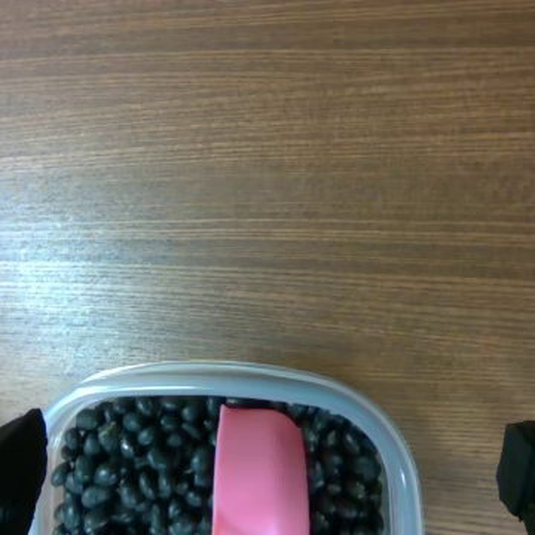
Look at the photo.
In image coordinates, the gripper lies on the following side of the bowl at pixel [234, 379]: right.
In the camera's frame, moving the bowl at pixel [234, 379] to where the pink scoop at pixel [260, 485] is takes 11 millimeters right, 37 millimeters down and 8 millimeters back.
